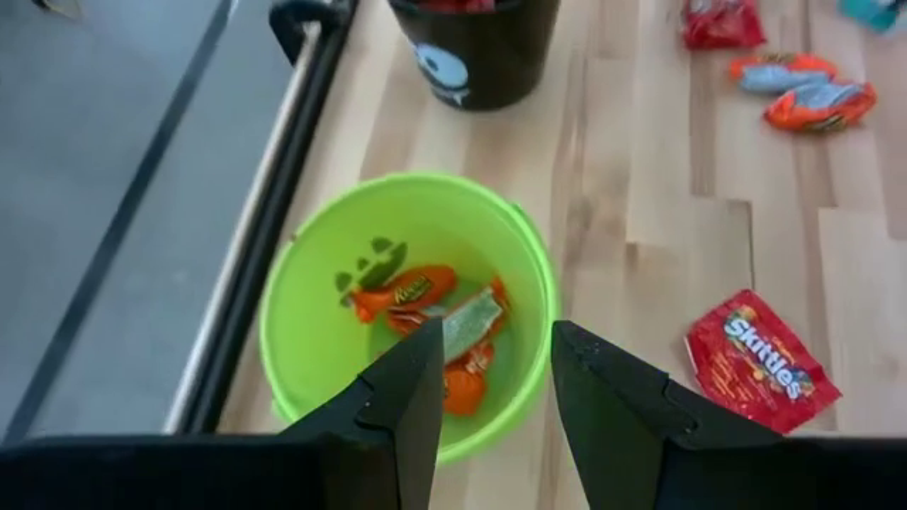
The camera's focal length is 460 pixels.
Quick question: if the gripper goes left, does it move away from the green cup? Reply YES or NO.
NO
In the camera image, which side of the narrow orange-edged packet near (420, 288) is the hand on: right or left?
right
